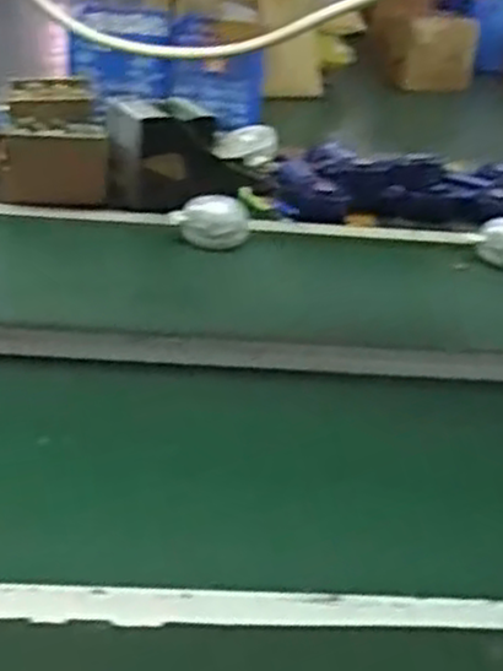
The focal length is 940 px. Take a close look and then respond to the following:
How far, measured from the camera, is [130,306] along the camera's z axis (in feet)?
3.772

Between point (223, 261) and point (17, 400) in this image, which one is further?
point (223, 261)

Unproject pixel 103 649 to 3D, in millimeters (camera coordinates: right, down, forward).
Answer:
(-96, 204, 626)

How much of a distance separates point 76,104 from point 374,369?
0.684 meters

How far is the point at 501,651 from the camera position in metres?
0.656

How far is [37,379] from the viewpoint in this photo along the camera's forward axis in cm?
96.1

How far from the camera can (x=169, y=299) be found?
1167 millimetres

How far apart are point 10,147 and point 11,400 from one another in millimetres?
533

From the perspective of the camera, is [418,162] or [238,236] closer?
[238,236]

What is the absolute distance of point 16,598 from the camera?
66.3 centimetres

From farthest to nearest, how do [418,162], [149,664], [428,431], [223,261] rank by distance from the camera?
1. [418,162]
2. [223,261]
3. [428,431]
4. [149,664]

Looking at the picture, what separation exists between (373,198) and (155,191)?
33.6cm

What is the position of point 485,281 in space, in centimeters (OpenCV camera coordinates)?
(31.1, -7.3, 124.9)

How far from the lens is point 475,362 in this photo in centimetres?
102.6

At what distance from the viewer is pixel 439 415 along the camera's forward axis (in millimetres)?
938

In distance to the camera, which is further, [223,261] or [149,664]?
[223,261]

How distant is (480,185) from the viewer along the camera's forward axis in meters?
1.459

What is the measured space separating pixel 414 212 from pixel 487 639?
85.3 cm

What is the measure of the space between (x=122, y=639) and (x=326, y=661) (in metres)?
0.137

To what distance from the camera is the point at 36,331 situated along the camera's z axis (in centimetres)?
100.8

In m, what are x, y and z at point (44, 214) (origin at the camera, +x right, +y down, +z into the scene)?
(-0.289, -0.170, 1.306)

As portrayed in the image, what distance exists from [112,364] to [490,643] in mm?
480

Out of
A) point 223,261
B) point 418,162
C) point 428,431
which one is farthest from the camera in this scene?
point 418,162
